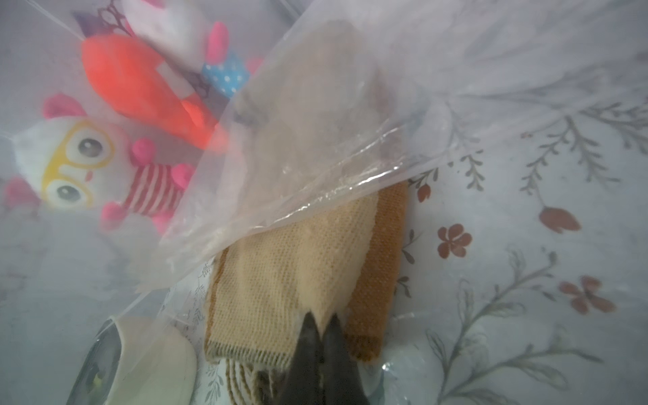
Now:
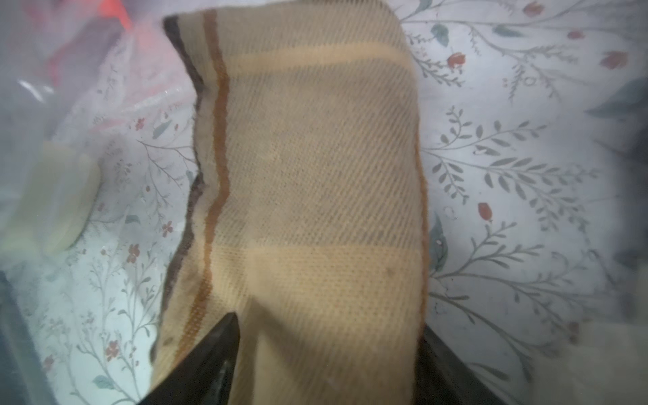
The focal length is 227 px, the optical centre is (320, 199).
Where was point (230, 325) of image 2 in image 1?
on the gripper
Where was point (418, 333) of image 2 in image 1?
on the gripper
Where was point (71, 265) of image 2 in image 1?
out of view
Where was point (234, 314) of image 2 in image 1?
moved
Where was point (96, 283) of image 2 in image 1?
out of view
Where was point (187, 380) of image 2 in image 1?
on the gripper
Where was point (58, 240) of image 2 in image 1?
out of view
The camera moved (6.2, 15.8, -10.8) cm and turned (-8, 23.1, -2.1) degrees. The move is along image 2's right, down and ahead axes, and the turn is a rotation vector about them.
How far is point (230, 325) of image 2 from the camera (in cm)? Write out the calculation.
Match in image 1: it moves with the camera, so can't triangulate
Depth by eye ≈ 8.7 cm
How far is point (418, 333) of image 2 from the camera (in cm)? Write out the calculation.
Match in image 1: it moves with the camera, so can't triangulate
Depth by eye ≈ 7.9 cm
